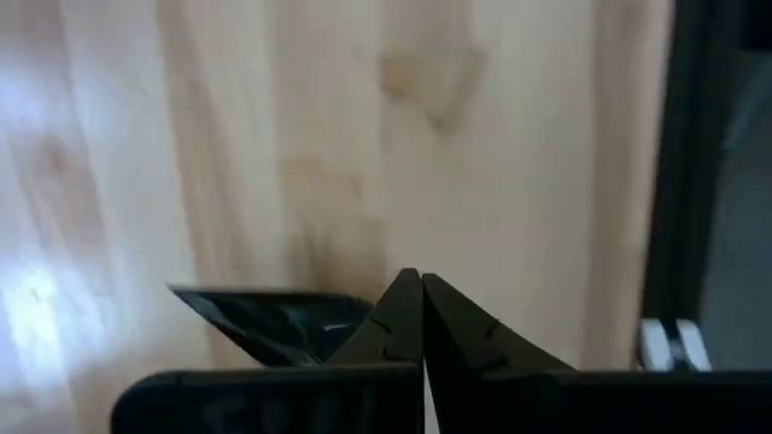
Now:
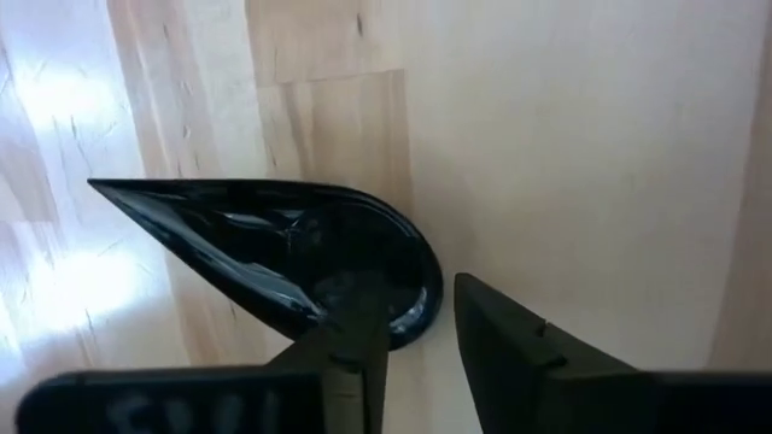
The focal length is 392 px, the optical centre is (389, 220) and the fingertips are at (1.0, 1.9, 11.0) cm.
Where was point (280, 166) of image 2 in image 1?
[301, 279]
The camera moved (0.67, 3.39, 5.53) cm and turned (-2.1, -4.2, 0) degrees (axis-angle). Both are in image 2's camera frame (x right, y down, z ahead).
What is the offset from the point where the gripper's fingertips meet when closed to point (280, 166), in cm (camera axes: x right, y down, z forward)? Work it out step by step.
In image 1: (301, 279)
Lens distortion: small
Without the rotation = (301, 279) rotated by (2.1, 4.2, 0) degrees = (331, 264)
Parallax in y = 264 - 166 = 98 px
Pixels from centre = 264 - 220 = 44 px
Depth = (focal length × move down - pixels from centre × move ahead) / parallax = (392 × 3.39 - 44 × 5.53) / 98 = (1328.88 - 243.32) / 98 = 1085.56 / 98 = 11.1 cm
Right of the camera = (x - centre x) × depth / focal length = (280 - 389) × 11.1 / 392 = -3.1 cm
Down from the camera = (y - centre y) × depth / focal length = (166 - 220) × 11.1 / 392 = -1.5 cm
Offset = (right, down, depth) - fingertips = (-3.1, -1.5, 11.1) - (1.0, 1.9, 11.0) = (-4.1, -3.4, 0.1) cm
If I closed now, would that point be between the fingertips? no
